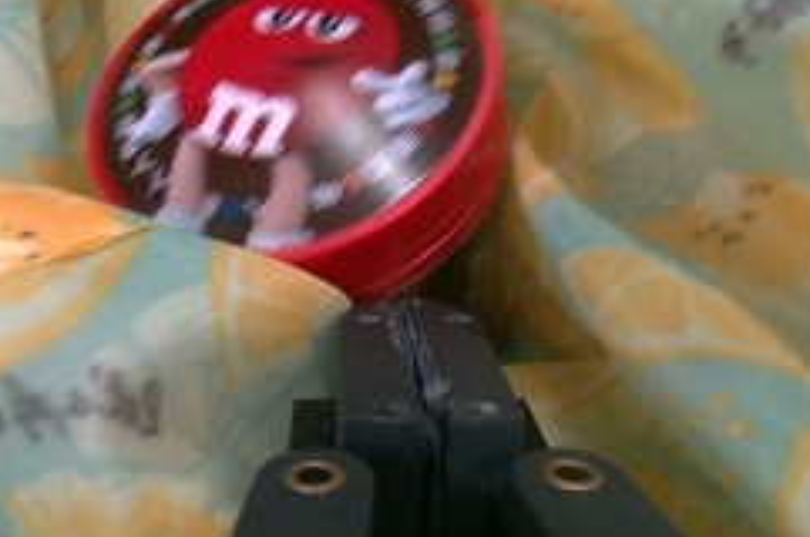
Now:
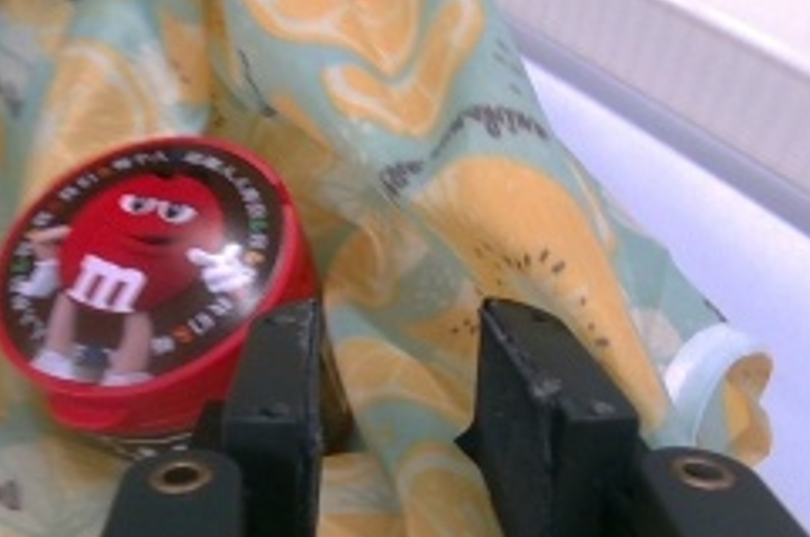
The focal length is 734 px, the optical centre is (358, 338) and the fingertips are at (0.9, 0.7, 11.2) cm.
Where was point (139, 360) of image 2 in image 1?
[295, 215]
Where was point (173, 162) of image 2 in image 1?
out of view
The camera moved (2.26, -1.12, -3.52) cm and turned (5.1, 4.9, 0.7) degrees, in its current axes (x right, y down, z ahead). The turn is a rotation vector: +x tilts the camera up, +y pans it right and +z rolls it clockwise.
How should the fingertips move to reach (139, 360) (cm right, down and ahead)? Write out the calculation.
Match in image 1: (295, 215)
Lens distortion: small
Corrected for the turn = (295, 215) rotated by (-5.1, -4.9, -0.7) degrees = (231, 282)
Parallax in x = 231 - 139 = 92 px
Pixels from centre = 231 - 358 = -127 px
Depth = (focal length × move right - pixels from centre × move ahead) / parallax = (734 × 2.26 - (-127) × (-3.52)) / 92 = (1658.84 - 447.04) / 92 = 1211.8 / 92 = 13.2 cm
Right of the camera = (x - centre x) × depth / focal length = (139 - 358) × 13.2 / 734 = -3.9 cm
Down from the camera = (y - centre y) × depth / focal length = (360 - 338) × 13.2 / 734 = 0.4 cm
From the fingertips = (right, down, depth) - fingertips = (-3.9, 0.4, 13.2) - (0.9, 0.7, 11.2) = (-4.8, -0.3, 2.0) cm
Between the fingers? no
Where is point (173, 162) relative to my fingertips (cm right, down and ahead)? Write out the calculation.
Match in image 1: out of view, so can't triangulate
Depth ≈ 15.5 cm
Right of the camera = (x - centre x) × depth / focal length = (173 - 358) × 15.5 / 734 = -3.9 cm
Down from the camera = (y - centre y) × depth / focal length = (162 - 338) × 15.5 / 734 = -3.7 cm
From the fingertips = (right, down, depth) - fingertips = (-3.9, -3.7, 15.5) - (0.9, 0.7, 11.2) = (-4.8, -4.4, 4.3) cm
Between the fingers? no
